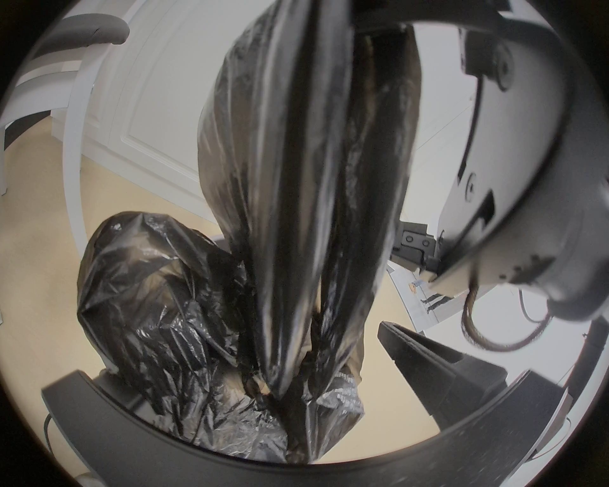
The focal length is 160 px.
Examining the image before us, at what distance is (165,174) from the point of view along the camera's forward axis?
35.7cm

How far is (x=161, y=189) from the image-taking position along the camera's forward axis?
38.5 centimetres

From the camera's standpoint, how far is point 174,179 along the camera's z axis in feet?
1.235

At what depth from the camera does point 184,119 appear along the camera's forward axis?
0.282 metres

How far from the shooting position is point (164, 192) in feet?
1.296

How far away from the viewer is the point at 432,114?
35.2 centimetres

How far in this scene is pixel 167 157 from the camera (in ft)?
1.083

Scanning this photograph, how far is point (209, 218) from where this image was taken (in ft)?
1.661

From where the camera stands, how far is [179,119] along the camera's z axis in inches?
10.98
